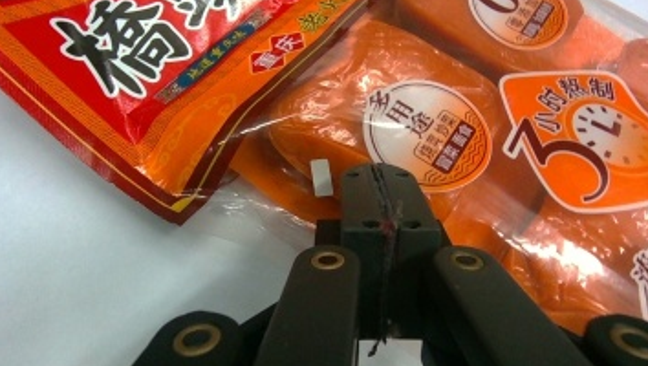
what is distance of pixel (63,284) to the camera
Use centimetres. 10.2 centimetres
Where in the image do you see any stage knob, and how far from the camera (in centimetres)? The camera can't see the stage knob from here.
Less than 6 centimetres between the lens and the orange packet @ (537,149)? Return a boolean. false
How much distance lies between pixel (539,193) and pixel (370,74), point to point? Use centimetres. 5.7 centimetres
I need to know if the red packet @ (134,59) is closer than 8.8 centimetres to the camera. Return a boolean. false
